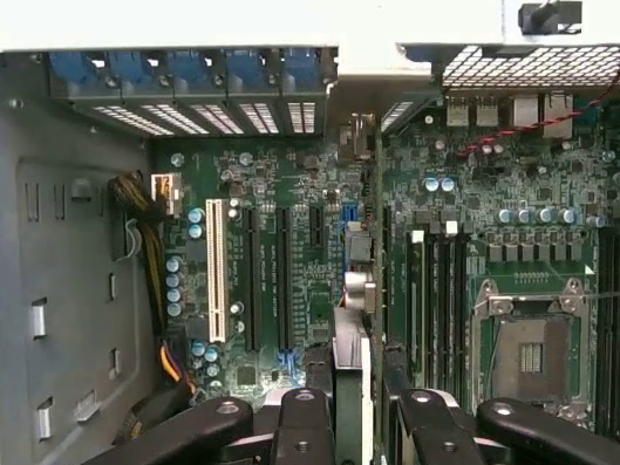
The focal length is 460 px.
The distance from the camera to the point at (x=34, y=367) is 0.168 meters.
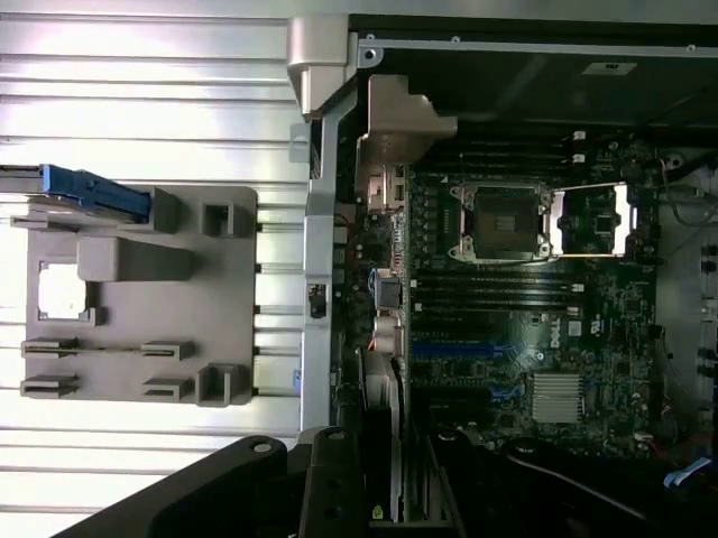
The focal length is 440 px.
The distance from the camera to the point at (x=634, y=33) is 0.254 meters.
